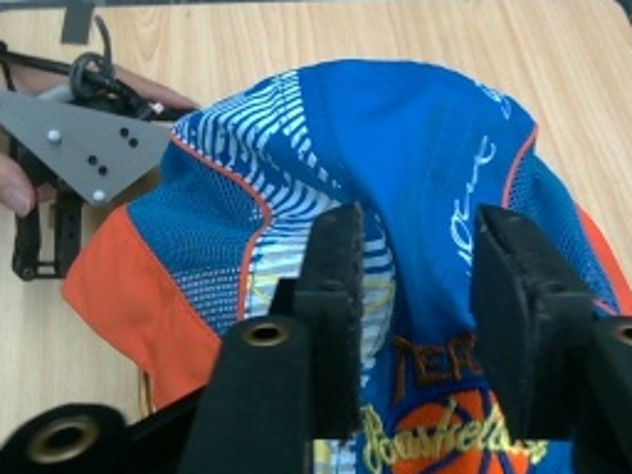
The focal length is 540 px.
> depth of pixel x=536, y=67
(A) 18.9 inches (B) 39.3 inches (C) 81.5 inches
(A)
> Work out which of pixel x=134, y=134 and the blue cap near x=393, y=154 is closer to the camera.
(A) the blue cap near x=393, y=154 (B) pixel x=134, y=134
(A)
> Range to pixel x=198, y=233?
(A) 6.1 inches (B) 12.2 inches (C) 3.1 inches (D) 1.6 inches
(A)
> ok so pixel x=327, y=134 and pixel x=104, y=250, which one is further away from the camera in this shot
(A) pixel x=327, y=134 (B) pixel x=104, y=250
(B)
> i need the depth for pixel x=477, y=90
(A) 6.2 inches (B) 3.1 inches (C) 1.5 inches (D) 0.7 inches
(A)
